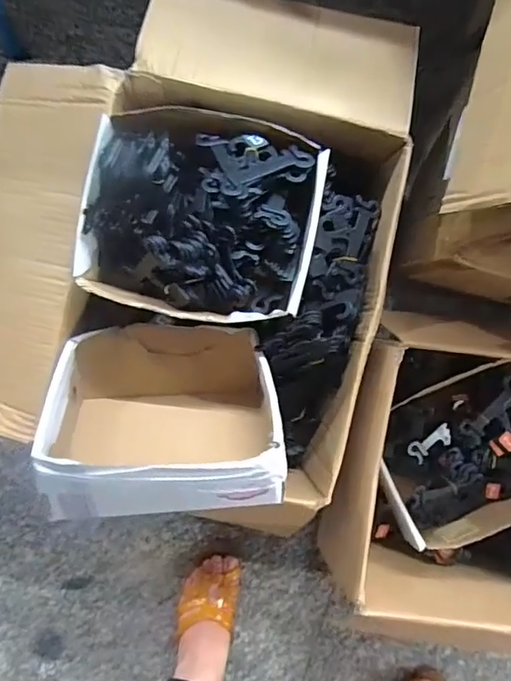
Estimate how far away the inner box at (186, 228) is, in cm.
54.6
